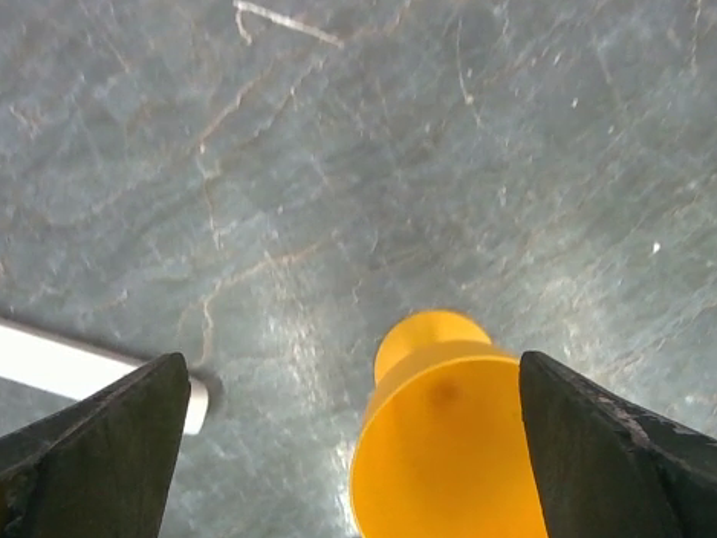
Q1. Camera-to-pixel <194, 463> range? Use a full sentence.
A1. In this image, the depth of pixel <194, 463> is roughly 37 cm.

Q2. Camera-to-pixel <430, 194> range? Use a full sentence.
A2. In this image, the depth of pixel <430, 194> is roughly 35 cm.

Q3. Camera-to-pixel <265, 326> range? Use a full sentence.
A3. In this image, the depth of pixel <265, 326> is roughly 36 cm.

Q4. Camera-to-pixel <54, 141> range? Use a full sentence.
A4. In this image, the depth of pixel <54, 141> is roughly 36 cm.

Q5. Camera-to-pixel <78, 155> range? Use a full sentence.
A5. In this image, the depth of pixel <78, 155> is roughly 36 cm.

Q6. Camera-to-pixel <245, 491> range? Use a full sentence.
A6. In this image, the depth of pixel <245, 491> is roughly 37 cm.

